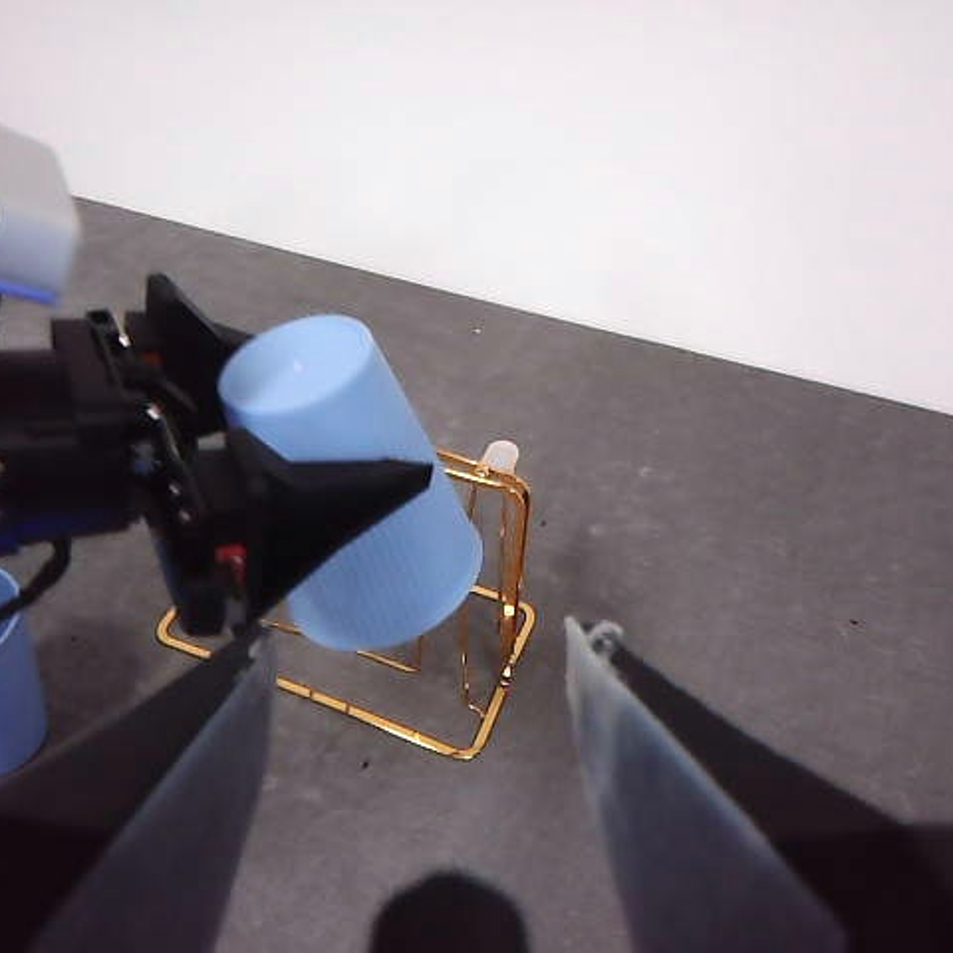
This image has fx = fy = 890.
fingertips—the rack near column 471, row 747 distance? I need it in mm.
Approximately 431 mm
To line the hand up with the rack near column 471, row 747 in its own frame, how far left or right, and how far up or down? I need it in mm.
Right: 20 mm, then down: 273 mm
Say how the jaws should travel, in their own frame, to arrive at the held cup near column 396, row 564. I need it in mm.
Left: 16 mm, then down: 83 mm, then forward: 200 mm
